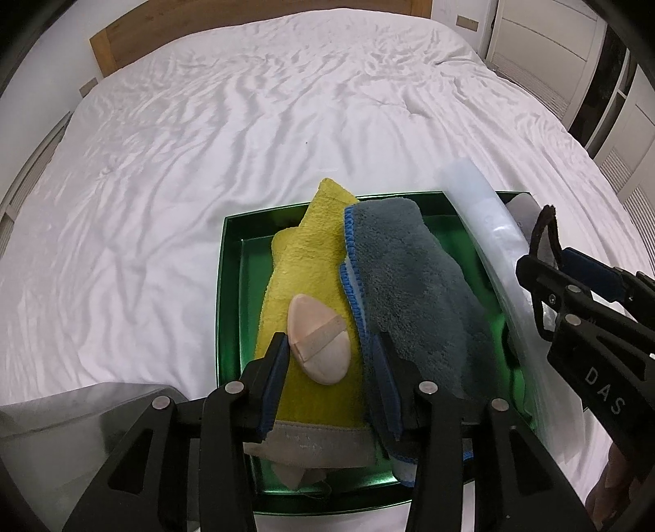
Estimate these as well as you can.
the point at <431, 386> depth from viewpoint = 7.2 cm.
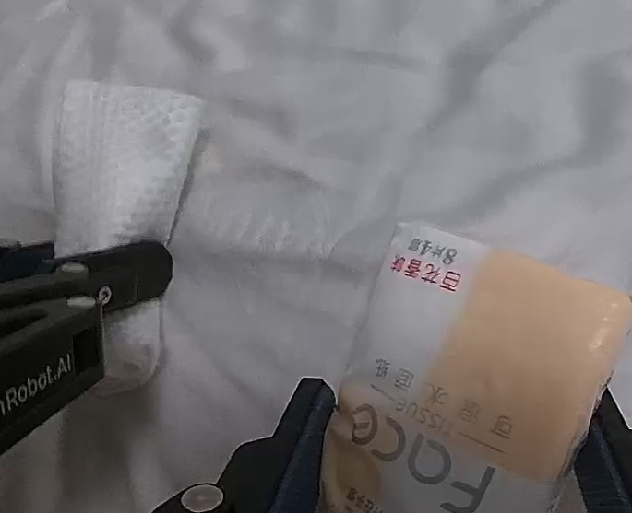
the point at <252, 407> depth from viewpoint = 13.0 cm.
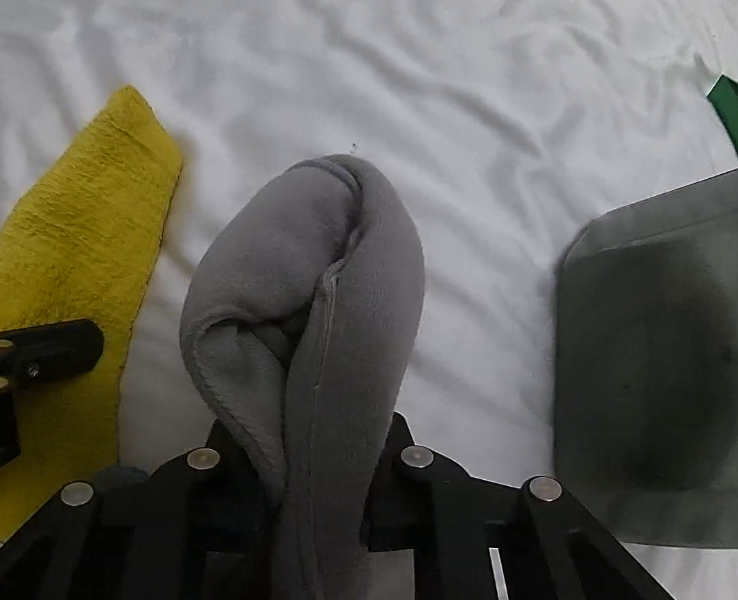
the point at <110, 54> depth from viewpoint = 13.1 cm.
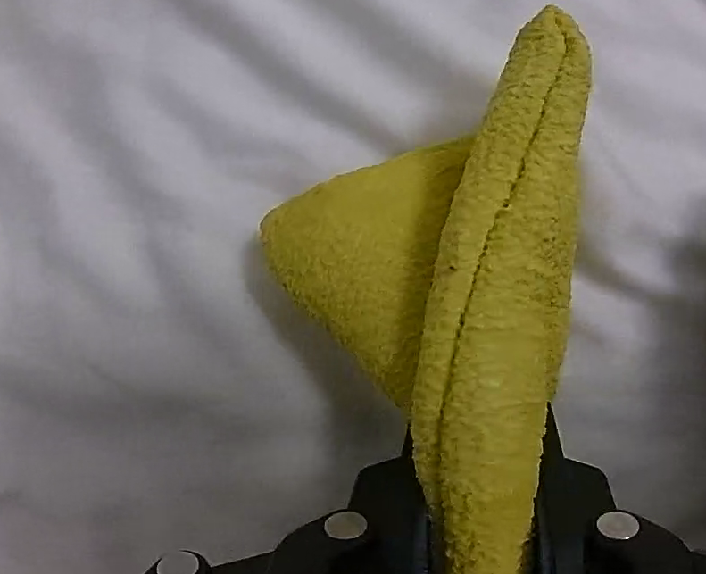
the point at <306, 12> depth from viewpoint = 12.5 cm.
